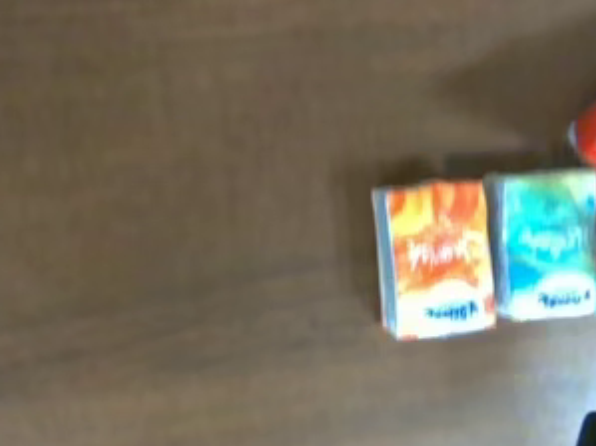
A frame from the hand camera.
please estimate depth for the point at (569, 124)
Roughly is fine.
368 millimetres.
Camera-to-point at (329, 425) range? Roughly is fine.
351 millimetres.
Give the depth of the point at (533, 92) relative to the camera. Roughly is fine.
364 millimetres.
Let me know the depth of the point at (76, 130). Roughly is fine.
327 millimetres.
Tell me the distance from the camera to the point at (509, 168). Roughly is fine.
363 millimetres.
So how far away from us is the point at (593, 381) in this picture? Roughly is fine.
374 millimetres.
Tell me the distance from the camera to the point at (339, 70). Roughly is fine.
347 millimetres.
